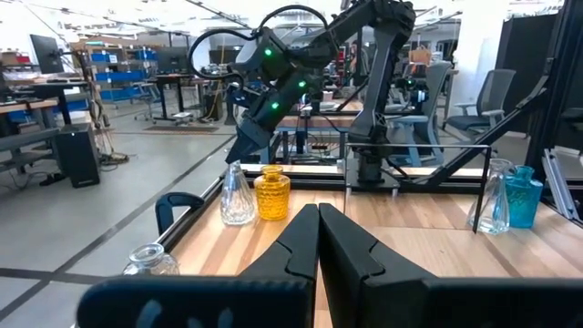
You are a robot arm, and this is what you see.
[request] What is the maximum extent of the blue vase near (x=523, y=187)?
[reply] about 11.5 cm
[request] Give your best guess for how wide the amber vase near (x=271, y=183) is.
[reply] about 6.6 cm
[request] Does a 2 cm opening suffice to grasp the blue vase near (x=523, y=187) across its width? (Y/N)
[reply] N
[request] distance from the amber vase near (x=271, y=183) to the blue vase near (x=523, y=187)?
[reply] about 46.3 cm
